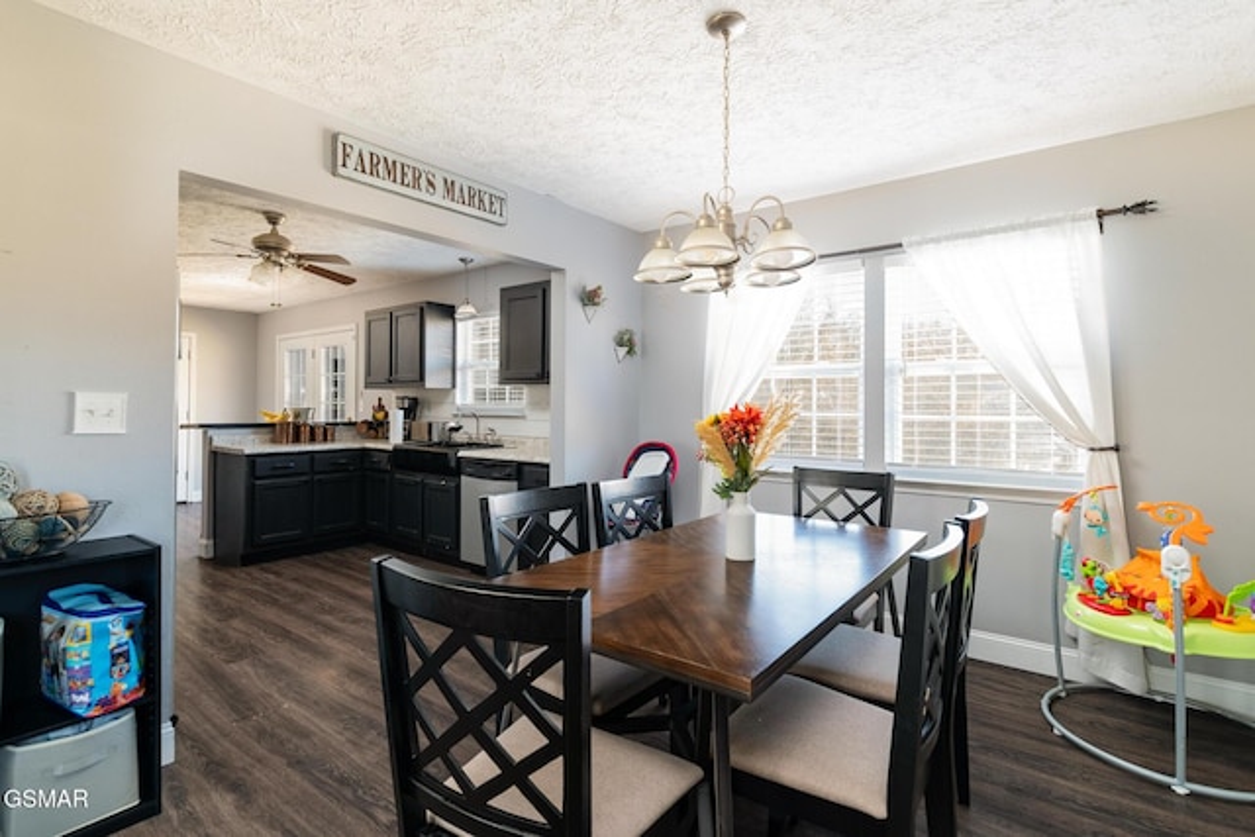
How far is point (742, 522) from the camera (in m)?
1.938
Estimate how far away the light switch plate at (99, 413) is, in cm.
197.7
